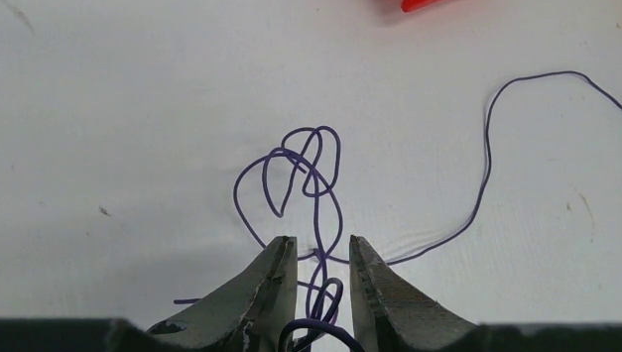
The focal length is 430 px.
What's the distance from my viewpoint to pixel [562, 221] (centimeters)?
29.6 centimeters.
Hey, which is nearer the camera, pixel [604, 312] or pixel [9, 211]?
Pixel [9, 211] is the nearer one.
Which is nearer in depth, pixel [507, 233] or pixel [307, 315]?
Pixel [307, 315] sits closer.
